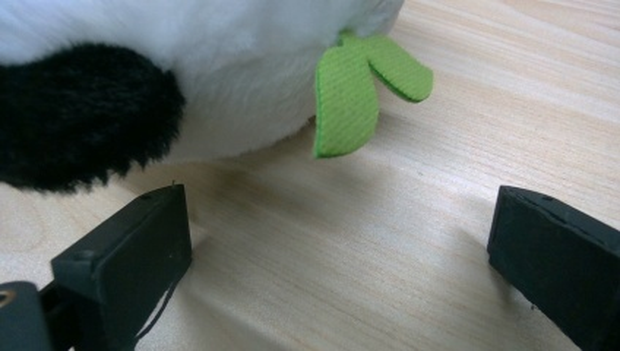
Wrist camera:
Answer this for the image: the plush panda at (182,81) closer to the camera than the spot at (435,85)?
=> Yes.
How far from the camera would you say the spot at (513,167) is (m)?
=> Close to 0.117 meters.
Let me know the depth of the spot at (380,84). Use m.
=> That's 0.138 meters.
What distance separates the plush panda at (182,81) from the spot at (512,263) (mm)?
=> Around 88 millimeters, point to point.
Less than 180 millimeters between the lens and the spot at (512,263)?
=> Yes.
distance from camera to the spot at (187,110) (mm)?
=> 67 millimeters, roughly.
